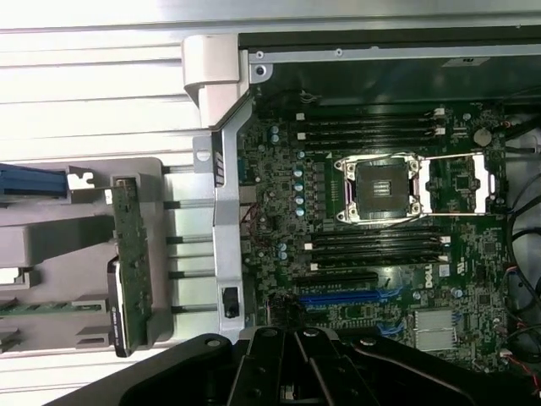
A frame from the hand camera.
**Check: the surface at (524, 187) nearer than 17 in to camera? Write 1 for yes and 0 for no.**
1

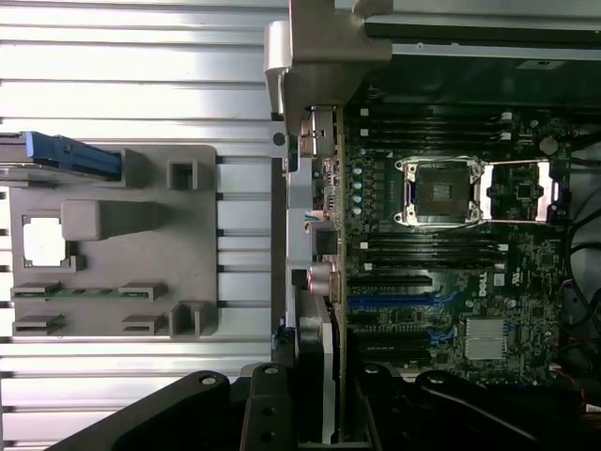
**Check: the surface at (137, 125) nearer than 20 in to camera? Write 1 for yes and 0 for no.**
1

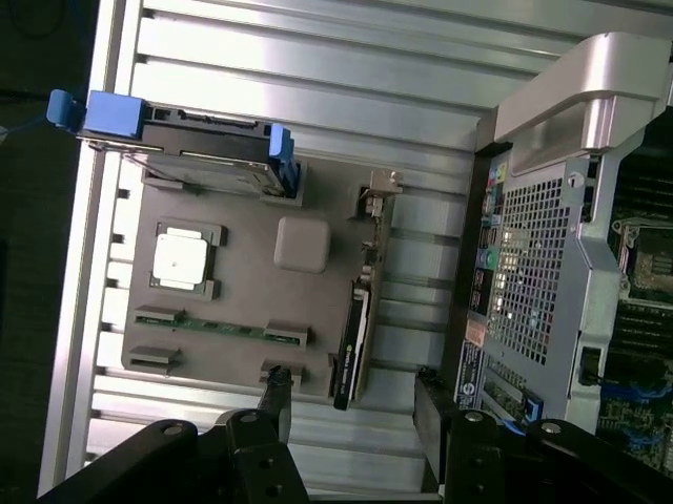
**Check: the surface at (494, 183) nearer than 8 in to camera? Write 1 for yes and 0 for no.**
0

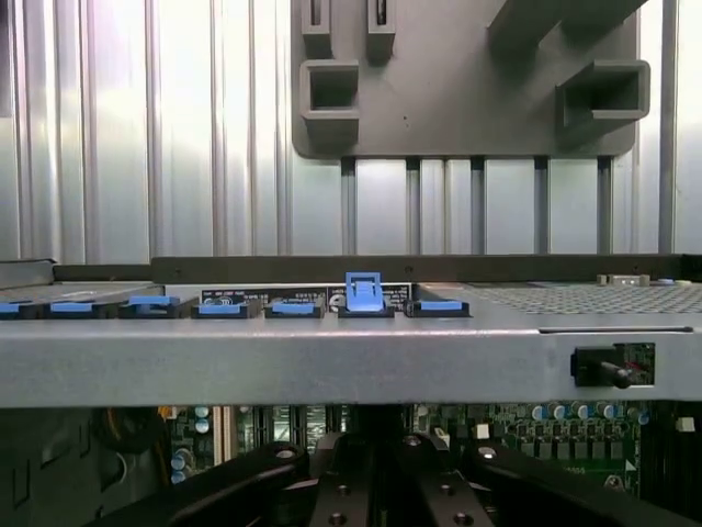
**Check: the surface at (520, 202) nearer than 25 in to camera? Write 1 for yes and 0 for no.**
1

